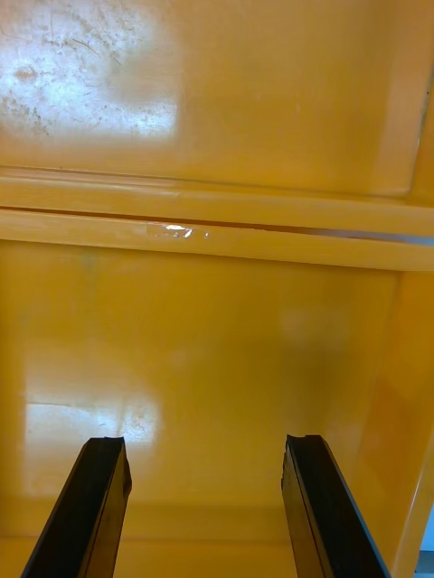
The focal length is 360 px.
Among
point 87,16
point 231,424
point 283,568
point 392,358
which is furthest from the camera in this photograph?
point 283,568

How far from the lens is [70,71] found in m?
0.215

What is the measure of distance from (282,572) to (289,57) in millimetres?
404

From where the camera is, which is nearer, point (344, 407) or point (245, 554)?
point (344, 407)

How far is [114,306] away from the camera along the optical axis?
253 millimetres

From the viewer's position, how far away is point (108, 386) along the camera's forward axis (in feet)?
0.884

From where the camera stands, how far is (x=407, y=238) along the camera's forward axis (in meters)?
0.186

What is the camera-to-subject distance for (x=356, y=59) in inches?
8.67

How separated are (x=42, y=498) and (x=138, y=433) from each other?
0.340ft

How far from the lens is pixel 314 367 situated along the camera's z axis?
27.3 cm

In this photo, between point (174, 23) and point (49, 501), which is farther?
point (49, 501)

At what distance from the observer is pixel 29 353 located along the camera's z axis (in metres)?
0.260

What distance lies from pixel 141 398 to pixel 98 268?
10.6 cm

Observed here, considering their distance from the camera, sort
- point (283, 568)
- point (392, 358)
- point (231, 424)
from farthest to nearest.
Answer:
point (283, 568) > point (231, 424) > point (392, 358)

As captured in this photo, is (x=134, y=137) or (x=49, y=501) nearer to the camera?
(x=134, y=137)

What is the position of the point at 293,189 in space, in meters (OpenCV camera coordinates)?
(0.057, -0.061, 0.238)

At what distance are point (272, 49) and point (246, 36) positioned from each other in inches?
0.70

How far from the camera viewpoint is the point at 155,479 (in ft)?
0.962

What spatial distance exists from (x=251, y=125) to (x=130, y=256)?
11.7cm

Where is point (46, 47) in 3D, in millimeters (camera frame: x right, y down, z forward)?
(-97, -140, 211)

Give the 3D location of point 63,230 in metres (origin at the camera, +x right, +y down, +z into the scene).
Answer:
(-0.073, -0.025, 0.178)

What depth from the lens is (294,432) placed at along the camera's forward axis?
11.36 inches

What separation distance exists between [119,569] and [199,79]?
38.2 centimetres
